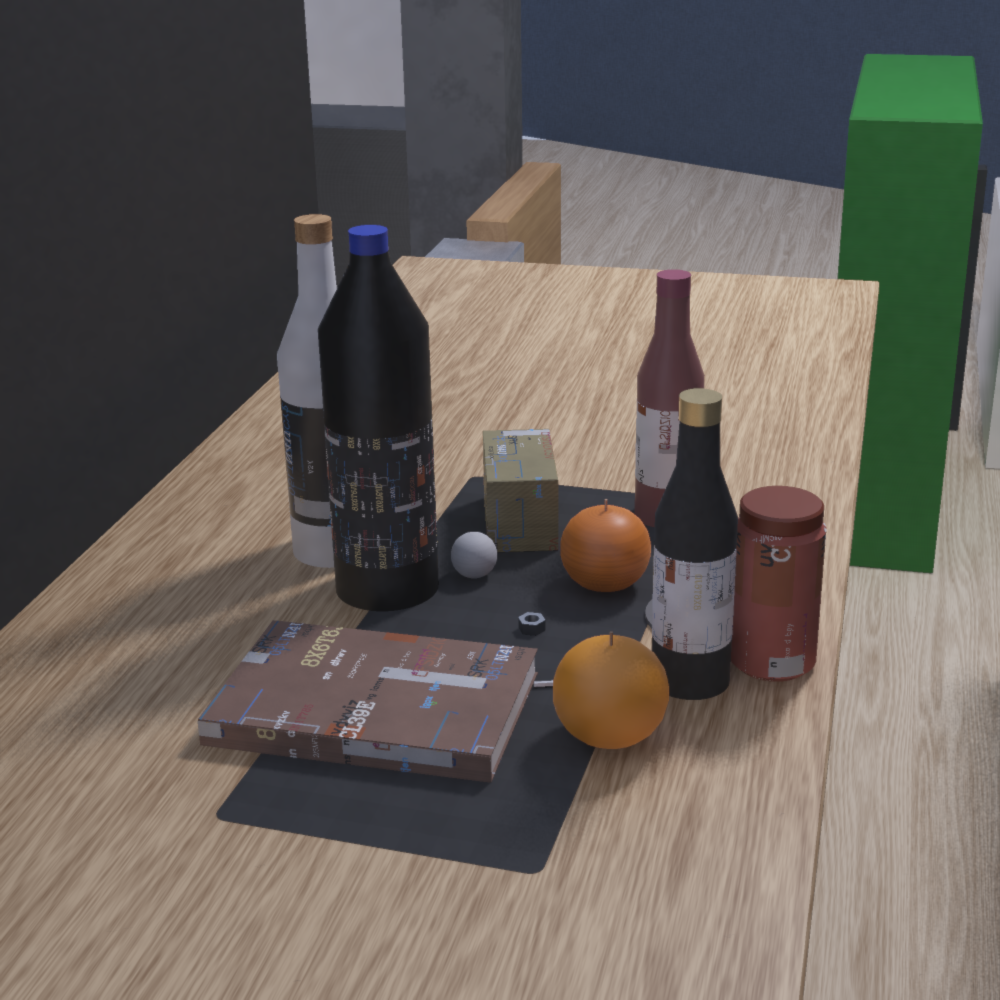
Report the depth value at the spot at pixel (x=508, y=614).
Approx. 1.30 metres
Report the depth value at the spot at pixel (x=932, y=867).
Approx. 1.93 metres
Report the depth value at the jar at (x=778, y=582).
Approx. 1.15 metres
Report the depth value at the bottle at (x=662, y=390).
Approx. 1.38 metres
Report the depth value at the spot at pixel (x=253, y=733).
Approx. 1.11 metres
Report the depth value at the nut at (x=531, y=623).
Approx. 1.26 metres
